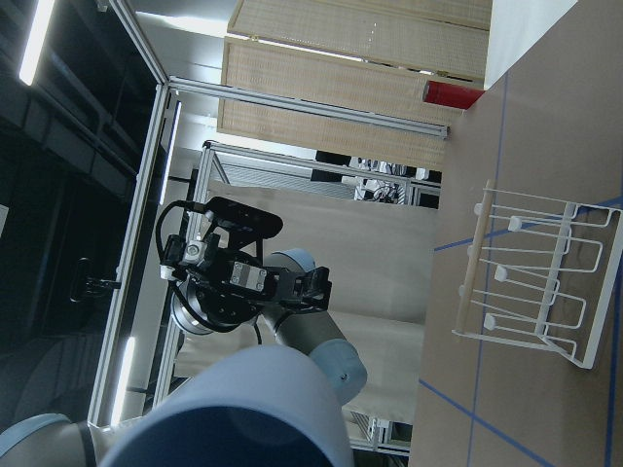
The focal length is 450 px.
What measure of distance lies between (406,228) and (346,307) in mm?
439

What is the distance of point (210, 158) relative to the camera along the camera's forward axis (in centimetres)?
202.8

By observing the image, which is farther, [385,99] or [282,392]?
[385,99]

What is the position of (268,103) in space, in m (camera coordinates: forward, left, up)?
(1.412, 0.137, 0.404)

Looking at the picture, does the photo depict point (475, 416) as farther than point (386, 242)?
No

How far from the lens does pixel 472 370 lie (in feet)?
3.226

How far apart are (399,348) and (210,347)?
805mm

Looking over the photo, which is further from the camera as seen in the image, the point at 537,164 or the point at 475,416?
the point at 475,416

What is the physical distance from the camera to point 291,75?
73.30 inches

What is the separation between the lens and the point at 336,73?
1848mm

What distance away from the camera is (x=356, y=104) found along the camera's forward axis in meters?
1.892

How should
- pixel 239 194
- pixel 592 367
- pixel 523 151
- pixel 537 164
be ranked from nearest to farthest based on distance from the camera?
1. pixel 592 367
2. pixel 537 164
3. pixel 523 151
4. pixel 239 194

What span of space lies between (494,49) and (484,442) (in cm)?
118.1

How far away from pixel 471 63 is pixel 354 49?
0.511 metres

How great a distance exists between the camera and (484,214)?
2.146ft

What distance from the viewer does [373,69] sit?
183.3 cm

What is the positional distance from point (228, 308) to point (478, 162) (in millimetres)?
895

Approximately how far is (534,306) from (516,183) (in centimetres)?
27.6

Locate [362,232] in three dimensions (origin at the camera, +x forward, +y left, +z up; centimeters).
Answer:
(197.5, -22.4, -0.1)

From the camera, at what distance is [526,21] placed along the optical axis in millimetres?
1237

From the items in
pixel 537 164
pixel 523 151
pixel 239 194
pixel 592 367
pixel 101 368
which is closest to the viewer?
pixel 592 367

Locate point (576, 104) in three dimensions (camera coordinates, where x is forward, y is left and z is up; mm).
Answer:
(762, -451, 217)

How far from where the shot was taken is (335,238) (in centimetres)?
197.1
